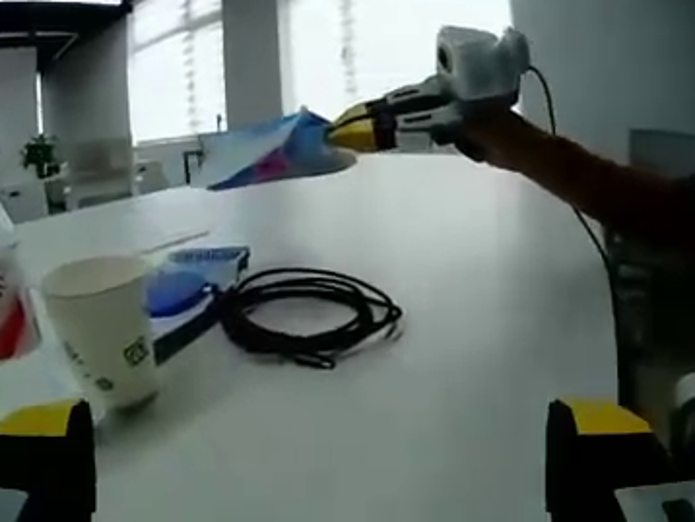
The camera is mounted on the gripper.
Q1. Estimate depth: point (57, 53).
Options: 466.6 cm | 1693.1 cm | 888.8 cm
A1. 466.6 cm

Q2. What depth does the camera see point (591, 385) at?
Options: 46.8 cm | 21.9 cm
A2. 21.9 cm

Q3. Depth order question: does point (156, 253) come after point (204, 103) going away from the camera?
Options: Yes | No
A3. No

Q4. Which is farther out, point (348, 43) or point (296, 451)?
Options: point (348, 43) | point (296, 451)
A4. point (348, 43)

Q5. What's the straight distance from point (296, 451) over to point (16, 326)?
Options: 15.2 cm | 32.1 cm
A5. 15.2 cm

